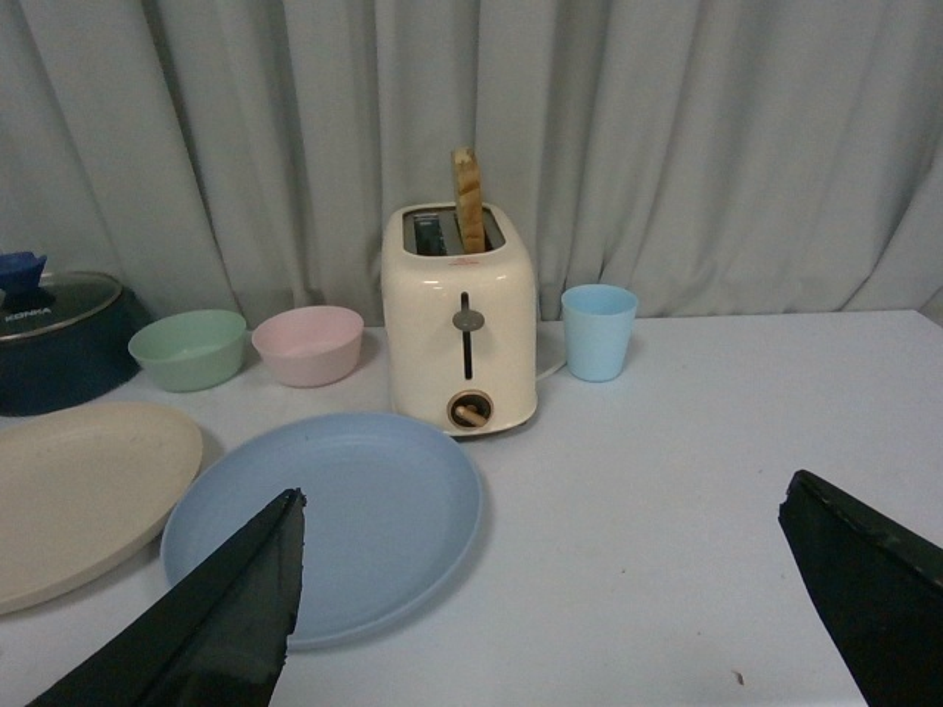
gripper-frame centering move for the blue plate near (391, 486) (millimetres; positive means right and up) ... [-75, -259]
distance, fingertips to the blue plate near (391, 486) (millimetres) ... 394
